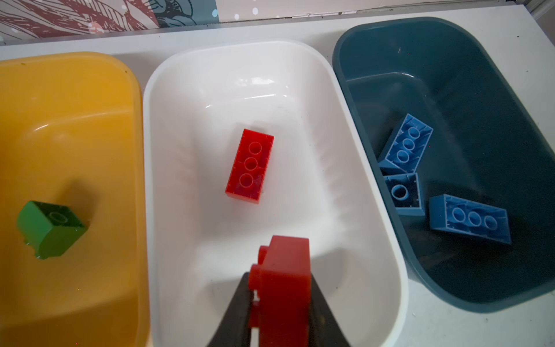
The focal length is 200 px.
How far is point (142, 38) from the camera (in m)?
0.258
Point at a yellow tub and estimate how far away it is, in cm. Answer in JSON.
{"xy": [74, 299], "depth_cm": 16.5}
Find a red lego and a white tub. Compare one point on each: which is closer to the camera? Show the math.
Red lego: pixel (243, 188), depth ≈ 18.1 cm
White tub: pixel (266, 87), depth ≈ 22.4 cm
Compare the depths: 18.1 < 22.4
Answer: red lego
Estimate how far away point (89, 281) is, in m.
0.170
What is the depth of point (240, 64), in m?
0.196
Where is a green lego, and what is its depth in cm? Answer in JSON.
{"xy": [51, 227], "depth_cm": 15.1}
